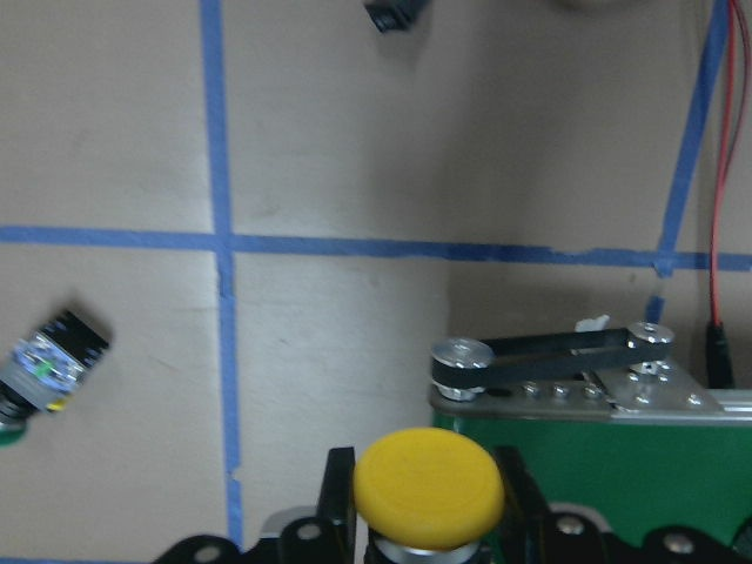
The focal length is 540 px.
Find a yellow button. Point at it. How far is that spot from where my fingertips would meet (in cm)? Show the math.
Where the fingertips would meet: at (421, 479), depth ≈ 16.0 cm
Yellow button: at (429, 490), depth ≈ 13.7 cm
Ahead = object depth - fingertip depth = 13.7 - 16.0 = -2.3 cm
Right of the fingertips ≈ 0.0 cm
Down from the fingertips ≈ -0.6 cm
Straight-line distance = √(ahead² + right² + down²) = √((-2.3)² + 0.0² + (-0.6)²) = 2.4 cm
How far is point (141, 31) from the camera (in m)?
0.256
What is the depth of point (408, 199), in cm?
28.5
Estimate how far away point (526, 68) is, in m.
0.263
